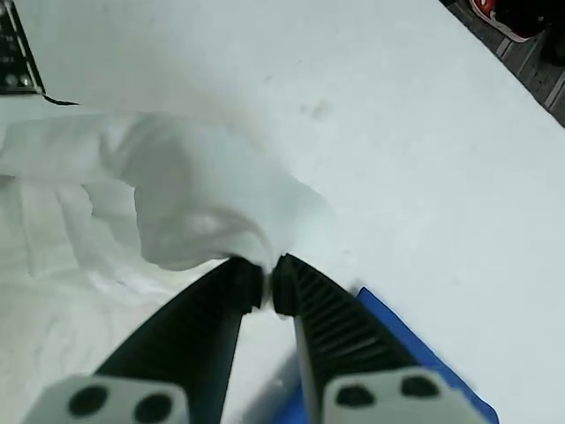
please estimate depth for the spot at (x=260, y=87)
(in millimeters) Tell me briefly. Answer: In this image, the depth of the spot at (x=260, y=87) is roughly 276 mm.
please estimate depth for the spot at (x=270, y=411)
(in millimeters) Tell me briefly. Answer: In this image, the depth of the spot at (x=270, y=411) is roughly 270 mm.
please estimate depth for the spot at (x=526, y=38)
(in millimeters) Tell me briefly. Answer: In this image, the depth of the spot at (x=526, y=38) is roughly 1185 mm.
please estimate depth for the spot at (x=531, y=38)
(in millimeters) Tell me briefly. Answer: In this image, the depth of the spot at (x=531, y=38) is roughly 1222 mm.
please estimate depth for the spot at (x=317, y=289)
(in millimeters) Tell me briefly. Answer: In this image, the depth of the spot at (x=317, y=289) is roughly 117 mm.
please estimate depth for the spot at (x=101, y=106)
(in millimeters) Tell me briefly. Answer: In this image, the depth of the spot at (x=101, y=106) is roughly 248 mm.
